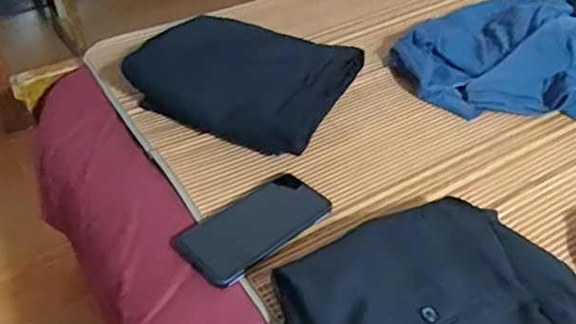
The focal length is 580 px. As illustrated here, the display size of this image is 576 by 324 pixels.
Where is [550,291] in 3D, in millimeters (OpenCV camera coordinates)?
(236, 116, 529)

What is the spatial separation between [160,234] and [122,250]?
0.140 ft

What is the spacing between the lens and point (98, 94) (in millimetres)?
794

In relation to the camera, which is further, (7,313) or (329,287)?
(7,313)

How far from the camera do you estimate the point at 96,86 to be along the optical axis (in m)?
0.805

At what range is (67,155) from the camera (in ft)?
2.409

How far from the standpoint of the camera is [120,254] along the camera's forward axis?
60.6 cm

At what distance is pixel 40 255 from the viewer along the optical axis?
1172 mm

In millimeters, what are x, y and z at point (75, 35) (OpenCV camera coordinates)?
(-708, -421, 1891)

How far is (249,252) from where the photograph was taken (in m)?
0.576

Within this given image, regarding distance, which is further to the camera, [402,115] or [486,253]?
[402,115]

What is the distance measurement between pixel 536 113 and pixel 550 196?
14.4 centimetres

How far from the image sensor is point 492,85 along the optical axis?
30.78 inches

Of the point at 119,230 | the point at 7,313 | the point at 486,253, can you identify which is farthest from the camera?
the point at 7,313

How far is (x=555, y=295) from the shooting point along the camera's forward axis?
1.728ft

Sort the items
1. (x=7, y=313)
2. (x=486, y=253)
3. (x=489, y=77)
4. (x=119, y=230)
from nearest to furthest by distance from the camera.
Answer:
(x=486, y=253), (x=119, y=230), (x=489, y=77), (x=7, y=313)

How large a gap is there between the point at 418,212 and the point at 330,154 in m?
0.155

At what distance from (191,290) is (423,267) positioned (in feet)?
0.721

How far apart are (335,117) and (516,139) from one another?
22.7 cm

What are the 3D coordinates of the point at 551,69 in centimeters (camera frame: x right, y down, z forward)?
(35.6, -12.5, 77.6)

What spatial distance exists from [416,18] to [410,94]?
190 mm

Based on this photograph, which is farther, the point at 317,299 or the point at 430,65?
the point at 430,65

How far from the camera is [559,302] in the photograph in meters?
0.522
